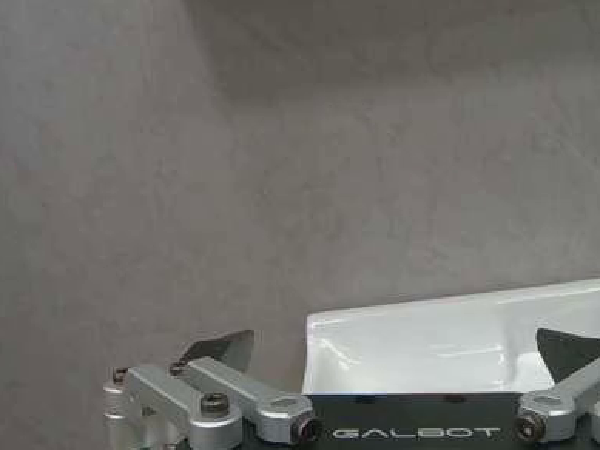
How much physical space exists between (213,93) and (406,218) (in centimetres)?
24.0

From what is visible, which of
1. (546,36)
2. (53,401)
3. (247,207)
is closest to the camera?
(546,36)

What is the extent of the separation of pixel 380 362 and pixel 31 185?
42.1cm

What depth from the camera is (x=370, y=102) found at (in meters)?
0.612

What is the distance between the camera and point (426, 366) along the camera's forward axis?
63.3cm

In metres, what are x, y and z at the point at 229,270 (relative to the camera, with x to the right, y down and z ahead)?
(-0.077, 0.050, 0.689)

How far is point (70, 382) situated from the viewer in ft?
2.490

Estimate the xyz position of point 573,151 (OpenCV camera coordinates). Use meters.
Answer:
(0.284, -0.076, 0.603)

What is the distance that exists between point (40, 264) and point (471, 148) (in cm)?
49.2

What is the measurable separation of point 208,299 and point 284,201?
0.483 ft

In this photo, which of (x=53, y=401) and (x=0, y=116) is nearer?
(x=0, y=116)

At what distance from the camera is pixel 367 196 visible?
0.643 meters

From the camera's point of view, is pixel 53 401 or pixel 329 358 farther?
pixel 53 401

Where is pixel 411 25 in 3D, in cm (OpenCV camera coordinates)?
(11.0, -19.8, 58.4)

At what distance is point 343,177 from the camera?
2.102 feet

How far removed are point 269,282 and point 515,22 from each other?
14.93 inches

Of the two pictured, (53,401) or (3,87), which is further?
(53,401)

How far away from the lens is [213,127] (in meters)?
0.640

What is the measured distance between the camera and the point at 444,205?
0.636 meters

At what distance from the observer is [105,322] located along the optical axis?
72.7 centimetres

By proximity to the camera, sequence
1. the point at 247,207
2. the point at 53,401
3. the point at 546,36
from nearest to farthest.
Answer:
the point at 546,36
the point at 247,207
the point at 53,401

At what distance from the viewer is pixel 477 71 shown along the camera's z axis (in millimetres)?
590

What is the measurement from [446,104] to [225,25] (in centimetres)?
23.5
